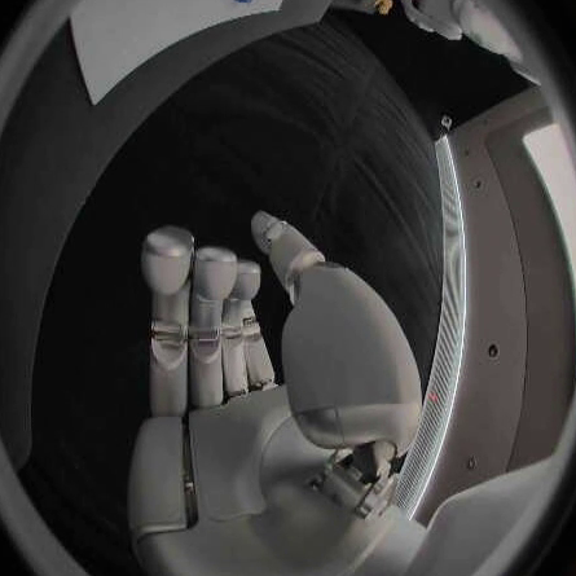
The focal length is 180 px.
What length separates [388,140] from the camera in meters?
1.063

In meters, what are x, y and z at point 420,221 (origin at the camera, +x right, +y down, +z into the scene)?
(1.159, -0.456, 1.237)

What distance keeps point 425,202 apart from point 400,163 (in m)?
0.472

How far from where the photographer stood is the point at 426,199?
1337 mm

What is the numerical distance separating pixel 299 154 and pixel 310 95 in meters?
0.372

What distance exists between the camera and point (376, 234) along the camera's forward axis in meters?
0.949

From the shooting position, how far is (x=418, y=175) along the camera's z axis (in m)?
1.284

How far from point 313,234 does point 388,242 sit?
0.616 m

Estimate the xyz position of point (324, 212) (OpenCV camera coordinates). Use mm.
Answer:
(168, -275, 762)

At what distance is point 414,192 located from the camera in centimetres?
121.5

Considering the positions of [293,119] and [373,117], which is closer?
[293,119]

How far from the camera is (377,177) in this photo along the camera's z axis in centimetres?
97.0

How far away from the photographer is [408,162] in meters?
1.194

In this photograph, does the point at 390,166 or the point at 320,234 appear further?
the point at 390,166

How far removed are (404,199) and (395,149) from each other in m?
0.355

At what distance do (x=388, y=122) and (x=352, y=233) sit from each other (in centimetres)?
107.0

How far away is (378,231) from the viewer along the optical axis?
3.155ft

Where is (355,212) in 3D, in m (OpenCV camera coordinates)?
(0.364, -0.321, 0.866)

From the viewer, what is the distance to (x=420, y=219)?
1240 mm

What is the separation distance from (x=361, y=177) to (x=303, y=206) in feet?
1.579
